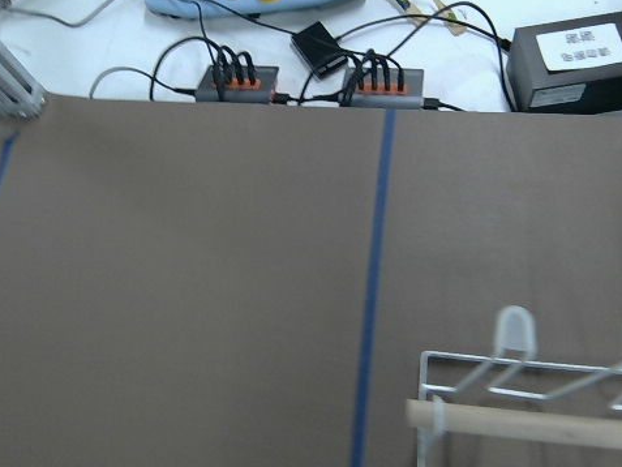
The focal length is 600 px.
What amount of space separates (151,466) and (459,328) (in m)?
0.275

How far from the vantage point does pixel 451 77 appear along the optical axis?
70.7 cm

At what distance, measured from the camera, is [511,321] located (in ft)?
1.126

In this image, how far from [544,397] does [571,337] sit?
54 mm

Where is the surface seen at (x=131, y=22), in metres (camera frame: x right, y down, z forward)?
(-0.246, -0.289, 0.811)

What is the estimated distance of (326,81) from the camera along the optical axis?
28.63 inches

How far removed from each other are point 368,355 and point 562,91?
34.4cm

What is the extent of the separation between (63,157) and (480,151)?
0.418m

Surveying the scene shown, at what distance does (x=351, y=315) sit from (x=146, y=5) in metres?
0.552

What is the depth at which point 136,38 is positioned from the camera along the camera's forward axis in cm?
79.9

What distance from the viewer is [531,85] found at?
24.40 inches

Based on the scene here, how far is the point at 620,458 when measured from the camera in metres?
0.449

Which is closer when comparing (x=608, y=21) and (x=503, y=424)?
(x=503, y=424)

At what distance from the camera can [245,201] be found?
57.1 cm

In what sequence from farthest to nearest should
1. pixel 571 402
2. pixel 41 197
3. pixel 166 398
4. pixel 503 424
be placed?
pixel 41 197
pixel 166 398
pixel 571 402
pixel 503 424

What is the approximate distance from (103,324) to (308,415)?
20.4 cm

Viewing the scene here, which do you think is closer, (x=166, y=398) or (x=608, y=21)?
(x=166, y=398)

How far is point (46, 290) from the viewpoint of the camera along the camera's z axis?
566 mm

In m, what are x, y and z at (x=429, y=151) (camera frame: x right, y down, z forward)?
(0.110, -0.076, 0.563)

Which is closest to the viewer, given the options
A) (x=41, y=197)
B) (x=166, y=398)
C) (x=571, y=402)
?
(x=571, y=402)

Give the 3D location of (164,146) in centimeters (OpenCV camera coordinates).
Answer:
(-14.8, -8.8, 60.6)

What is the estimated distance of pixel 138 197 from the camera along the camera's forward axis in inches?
23.18

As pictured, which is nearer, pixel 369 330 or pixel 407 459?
pixel 407 459
